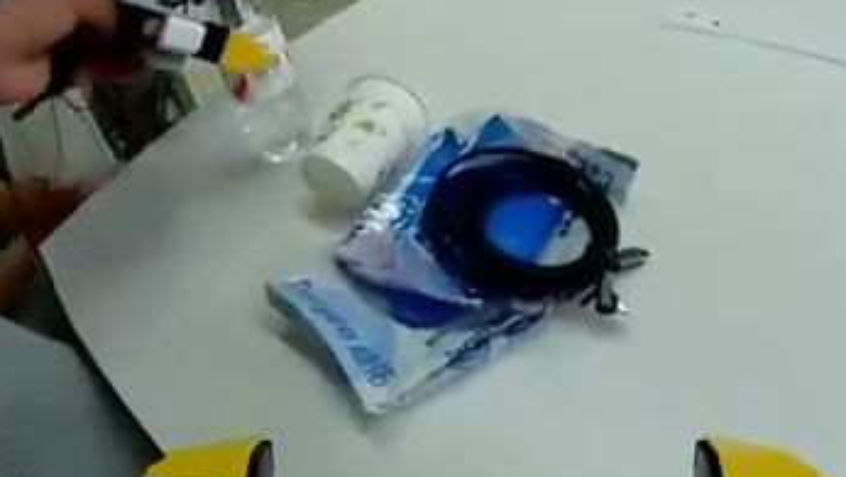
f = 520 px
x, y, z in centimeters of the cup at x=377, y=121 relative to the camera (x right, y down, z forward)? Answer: [-6.0, -6.4, 34.1]
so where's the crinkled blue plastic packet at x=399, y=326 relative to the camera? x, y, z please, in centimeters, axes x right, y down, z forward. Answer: [-3.6, 5.9, 27.2]
